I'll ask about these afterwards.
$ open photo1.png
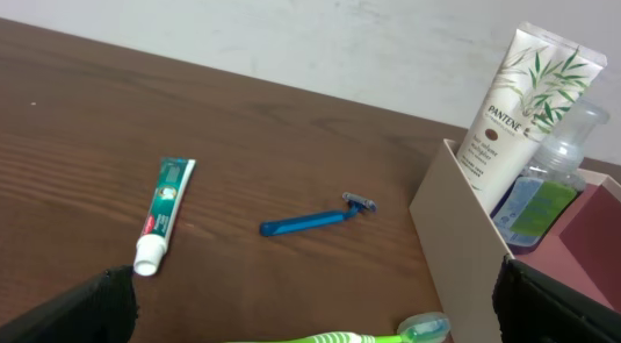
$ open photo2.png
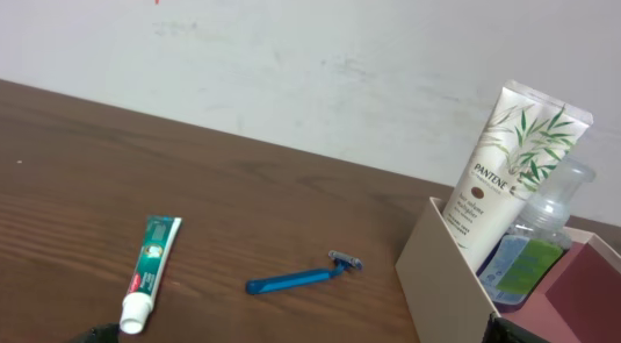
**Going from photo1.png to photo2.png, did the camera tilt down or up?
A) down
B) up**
B

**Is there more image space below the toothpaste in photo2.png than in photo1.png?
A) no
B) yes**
A

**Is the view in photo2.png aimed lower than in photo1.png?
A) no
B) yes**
A

